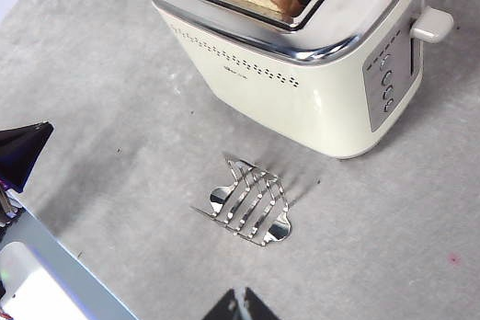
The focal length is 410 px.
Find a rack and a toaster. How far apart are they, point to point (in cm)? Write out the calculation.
Rack: pixel (250, 205), depth: about 49.2 cm
Toaster: pixel (306, 83), depth: about 34.3 cm
Offset across the image: about 10.5 cm
Depth offset = 49.2 - 34.3 = 14.9 cm
Straight-line distance = sqrt(offset across the image^2 + depth offset^2) = sqrt(10.5^2 + 14.9^2) = 18.2 cm
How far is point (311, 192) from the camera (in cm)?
46.9
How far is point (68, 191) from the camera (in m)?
0.606
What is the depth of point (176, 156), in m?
0.558
